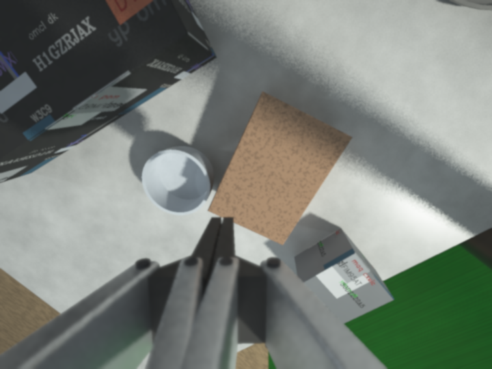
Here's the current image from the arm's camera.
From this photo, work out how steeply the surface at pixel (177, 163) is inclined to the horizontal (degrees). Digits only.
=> 0
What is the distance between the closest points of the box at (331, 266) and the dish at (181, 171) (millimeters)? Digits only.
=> 114
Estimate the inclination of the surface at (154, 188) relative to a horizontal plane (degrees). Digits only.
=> 87
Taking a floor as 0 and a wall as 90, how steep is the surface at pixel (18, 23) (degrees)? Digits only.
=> 0
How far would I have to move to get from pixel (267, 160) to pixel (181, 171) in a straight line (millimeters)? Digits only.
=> 95
